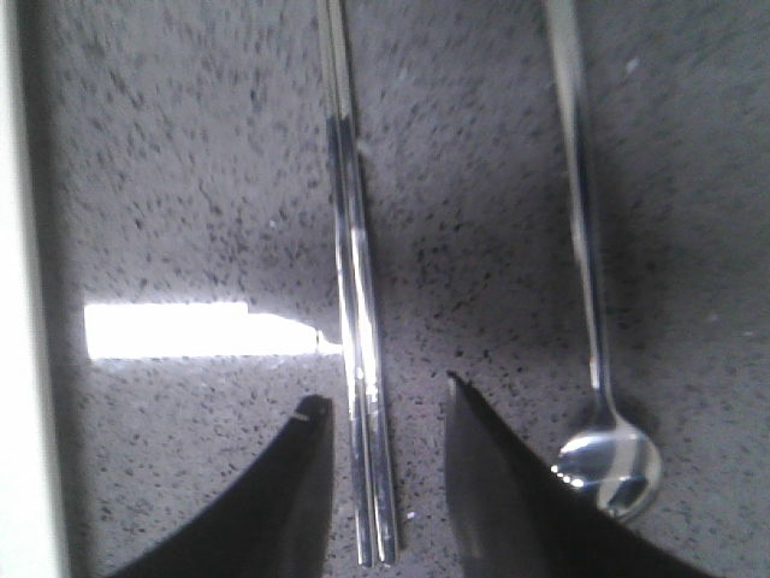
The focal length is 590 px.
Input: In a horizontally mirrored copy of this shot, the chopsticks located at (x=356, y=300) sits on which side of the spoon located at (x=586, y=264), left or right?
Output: Right
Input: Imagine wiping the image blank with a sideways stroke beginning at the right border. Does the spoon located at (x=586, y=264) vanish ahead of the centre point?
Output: Yes
